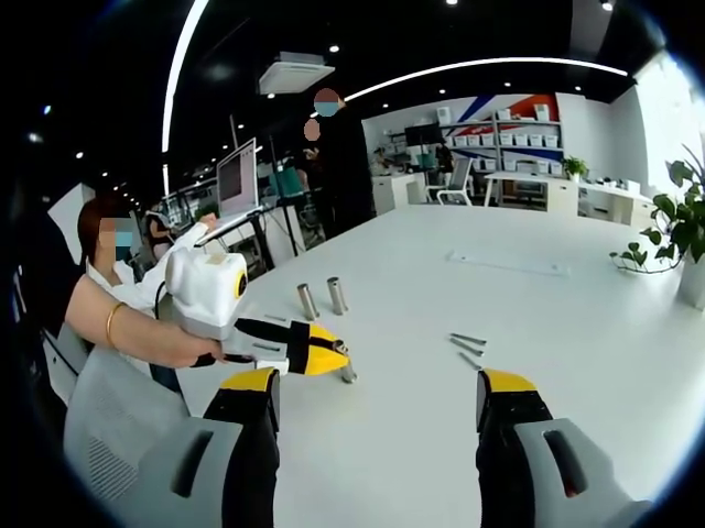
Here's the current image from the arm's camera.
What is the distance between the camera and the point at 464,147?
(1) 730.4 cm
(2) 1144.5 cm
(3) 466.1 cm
3
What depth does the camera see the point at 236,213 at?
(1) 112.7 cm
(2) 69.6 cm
2
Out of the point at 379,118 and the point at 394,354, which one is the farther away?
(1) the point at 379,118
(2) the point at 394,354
1
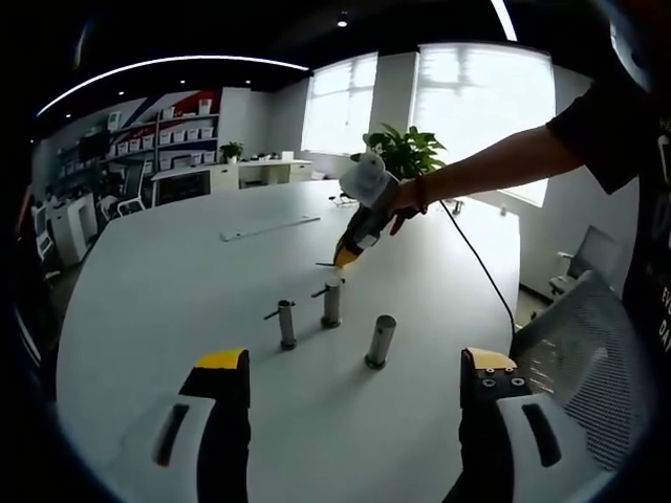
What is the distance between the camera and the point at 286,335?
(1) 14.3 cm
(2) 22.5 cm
2
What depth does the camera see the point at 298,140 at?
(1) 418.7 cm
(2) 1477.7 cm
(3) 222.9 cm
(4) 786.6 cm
1
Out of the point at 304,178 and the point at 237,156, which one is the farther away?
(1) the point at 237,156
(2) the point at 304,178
2
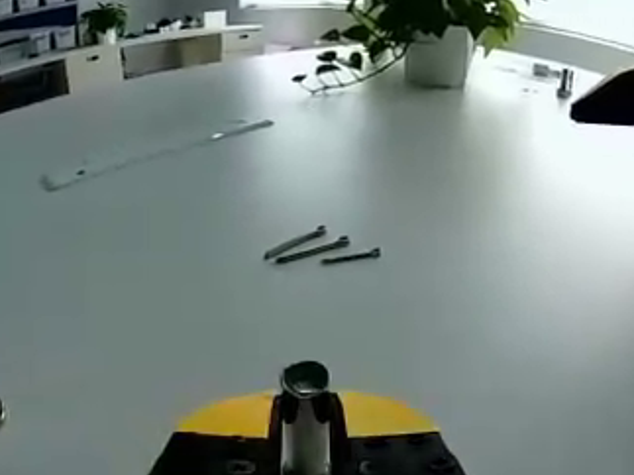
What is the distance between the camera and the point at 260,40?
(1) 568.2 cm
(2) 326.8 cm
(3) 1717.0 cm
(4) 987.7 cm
2
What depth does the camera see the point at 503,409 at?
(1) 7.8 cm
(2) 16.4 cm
2
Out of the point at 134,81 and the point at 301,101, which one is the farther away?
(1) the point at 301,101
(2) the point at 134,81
2
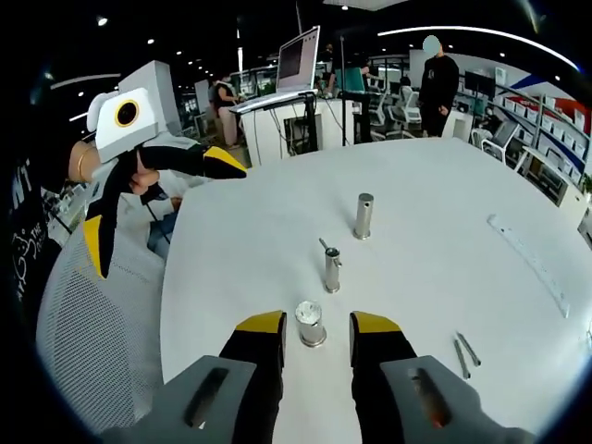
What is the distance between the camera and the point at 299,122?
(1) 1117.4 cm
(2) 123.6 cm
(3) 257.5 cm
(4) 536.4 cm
3
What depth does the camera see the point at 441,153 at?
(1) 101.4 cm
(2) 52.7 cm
2
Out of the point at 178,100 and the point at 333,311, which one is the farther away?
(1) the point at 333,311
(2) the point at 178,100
2
